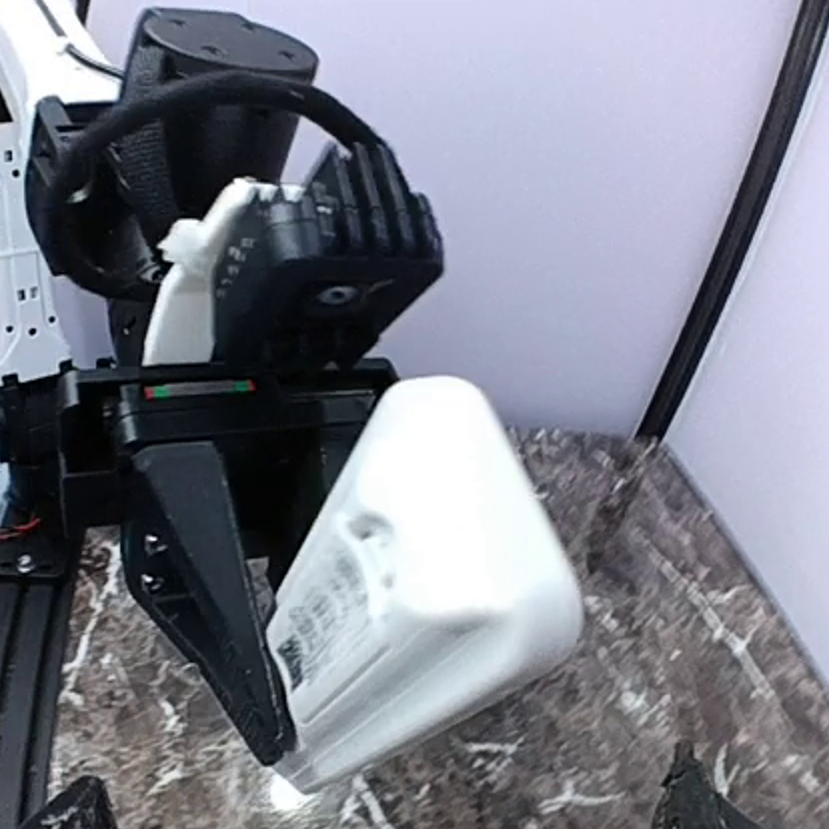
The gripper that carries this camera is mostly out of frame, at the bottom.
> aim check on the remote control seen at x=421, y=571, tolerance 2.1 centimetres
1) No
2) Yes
1
